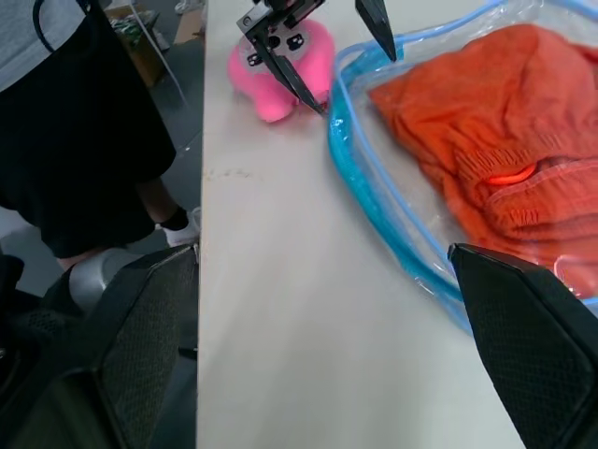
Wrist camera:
### depth of the spot at pixel [160, 312]
I need it in meters.
I'd estimate 0.077 metres.

### depth of the spot at pixel [349, 396]
I need it in meters.
I'd estimate 0.189 metres.

### depth of the spot at pixel [531, 122]
I need it in meters.
I'd estimate 0.235 metres.

### depth of the spot at pixel [337, 123]
I need it in meters.
I'd estimate 0.283 metres.

### depth of the spot at pixel [494, 241]
I need it in meters.
I'd estimate 0.205 metres.

### depth of the spot at pixel [253, 395]
I need it in meters.
I'd estimate 0.200 metres.

